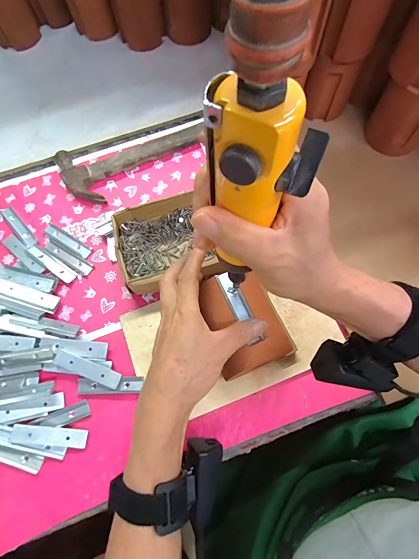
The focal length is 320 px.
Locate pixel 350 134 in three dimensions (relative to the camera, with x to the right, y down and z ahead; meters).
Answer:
(0.213, -0.219, 0.491)

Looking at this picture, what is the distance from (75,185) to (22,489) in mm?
378

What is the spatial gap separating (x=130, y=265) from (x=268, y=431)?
0.840 feet

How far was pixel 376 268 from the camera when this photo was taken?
1.361ft

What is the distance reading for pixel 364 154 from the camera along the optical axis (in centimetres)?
47.2

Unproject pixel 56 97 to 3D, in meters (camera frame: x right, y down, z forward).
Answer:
(-0.248, -0.296, 0.528)

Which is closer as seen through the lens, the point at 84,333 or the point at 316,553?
the point at 316,553

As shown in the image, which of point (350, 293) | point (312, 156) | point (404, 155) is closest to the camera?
point (312, 156)

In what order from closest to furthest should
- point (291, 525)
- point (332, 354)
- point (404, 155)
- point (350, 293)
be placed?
1. point (350, 293)
2. point (332, 354)
3. point (291, 525)
4. point (404, 155)

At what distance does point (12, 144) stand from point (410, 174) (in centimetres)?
59.5

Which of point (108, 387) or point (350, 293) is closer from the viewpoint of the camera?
point (350, 293)

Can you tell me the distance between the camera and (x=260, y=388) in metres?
0.377

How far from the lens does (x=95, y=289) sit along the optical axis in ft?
1.410

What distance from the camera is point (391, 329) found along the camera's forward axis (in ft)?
0.787

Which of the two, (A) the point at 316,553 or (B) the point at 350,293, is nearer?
(B) the point at 350,293

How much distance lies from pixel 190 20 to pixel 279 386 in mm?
577

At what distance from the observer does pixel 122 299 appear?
1.387 feet

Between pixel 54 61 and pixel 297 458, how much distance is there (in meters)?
0.732

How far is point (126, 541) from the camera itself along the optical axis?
0.242m

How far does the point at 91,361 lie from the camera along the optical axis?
0.377 meters

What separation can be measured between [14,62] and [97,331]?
0.494 m

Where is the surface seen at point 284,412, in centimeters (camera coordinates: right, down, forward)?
(8.5, 15.2, 37.0)

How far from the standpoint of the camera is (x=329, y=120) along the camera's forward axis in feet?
1.630
